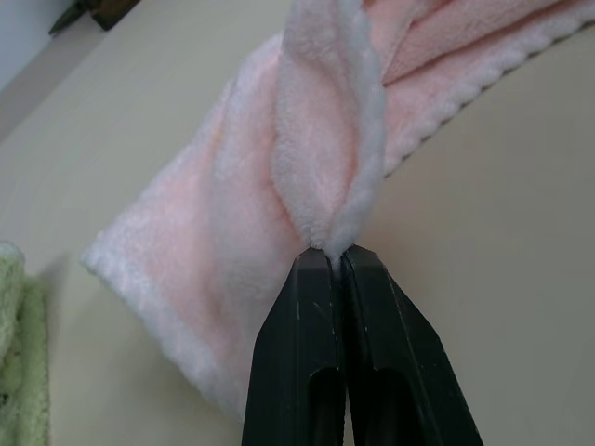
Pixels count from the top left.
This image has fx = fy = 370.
From the lens, the spot at pixel (492, 94) is about 12.5 cm away.
The spot at pixel (321, 174) and the spot at pixel (457, 37) sit about 7.8 cm from each other.
The estimated depth of the spot at pixel (429, 159) from the camera is 12.2 cm.
